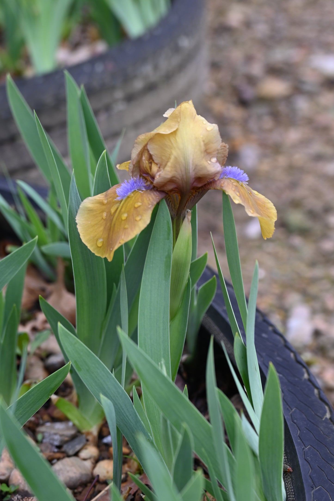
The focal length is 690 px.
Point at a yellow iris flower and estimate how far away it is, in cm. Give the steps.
Location: (169, 178)
Opposite edges: (77, 222), (226, 156)
Size in pixels = √((226 − 77)² + (222 − 156)²) = 163 px
Real size ≈ 6.4 cm
Depth = focal length × real size / size in pixels = 690 × 6.4 / 163 = 27.1 cm
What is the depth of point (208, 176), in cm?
27.1
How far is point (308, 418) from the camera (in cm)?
30.1
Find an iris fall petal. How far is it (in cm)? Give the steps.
Location: (114, 219)
Opposite edges: (81, 237), (162, 192)
Size in pixels = √((162 − 81)² + (237 − 192)²) = 93 px
Real size ≈ 3.6 cm
Depth = focal length × real size / size in pixels = 690 × 3.6 / 93 = 26.7 cm
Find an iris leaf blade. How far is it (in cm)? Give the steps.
Location: (234, 255)
Opposite edges: (223, 191), (245, 328)
Size in pixels = √((245 − 223)² + (328 − 191)²) = 139 px
Real size ≈ 5.7 cm
Depth = focal length × real size / size in pixels = 690 × 5.7 / 139 = 28.3 cm
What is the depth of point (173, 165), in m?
0.265
